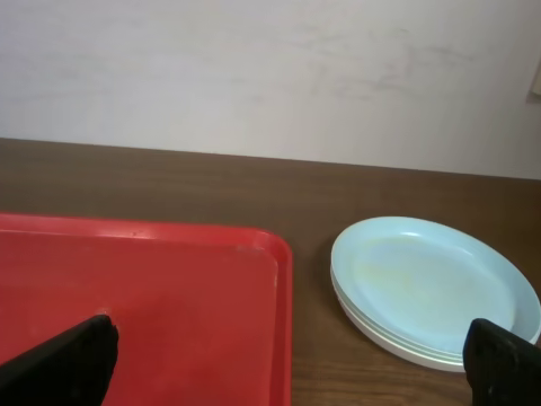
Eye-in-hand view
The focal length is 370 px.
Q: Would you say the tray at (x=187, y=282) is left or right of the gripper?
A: Left for the tray at (x=187, y=282).
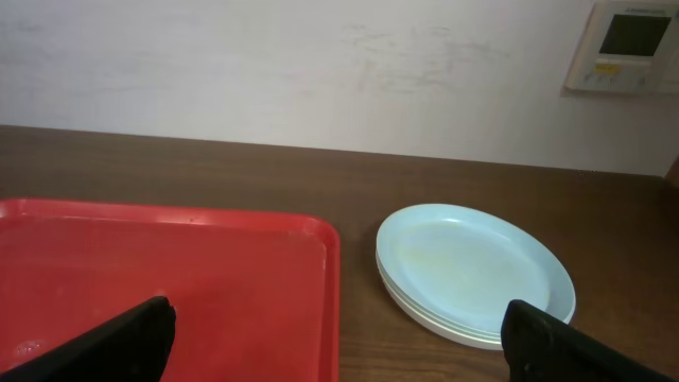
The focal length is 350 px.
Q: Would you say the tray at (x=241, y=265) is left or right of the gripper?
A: Left for the tray at (x=241, y=265).
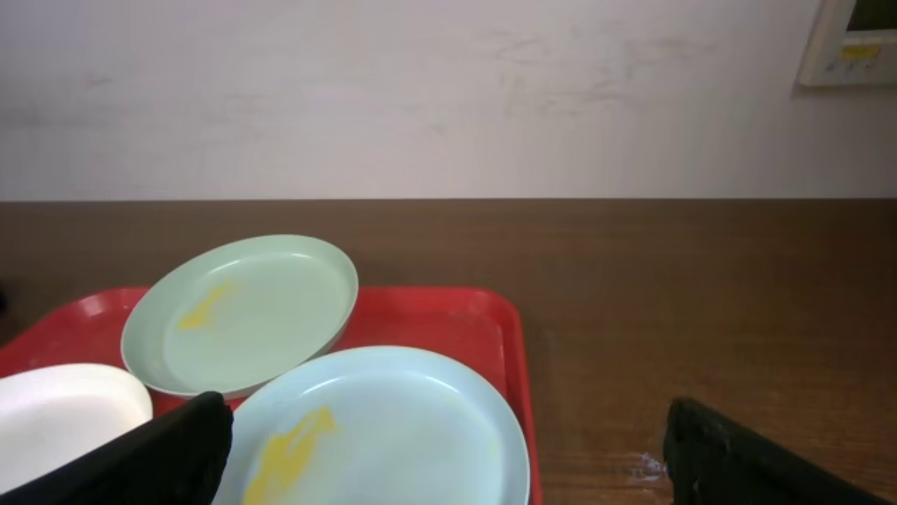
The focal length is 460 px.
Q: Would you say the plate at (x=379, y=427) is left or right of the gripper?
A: Left for the plate at (x=379, y=427).
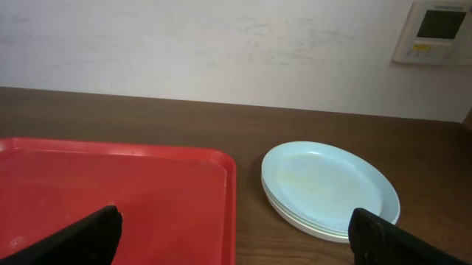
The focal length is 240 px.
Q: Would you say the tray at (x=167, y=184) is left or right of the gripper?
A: Left for the tray at (x=167, y=184).
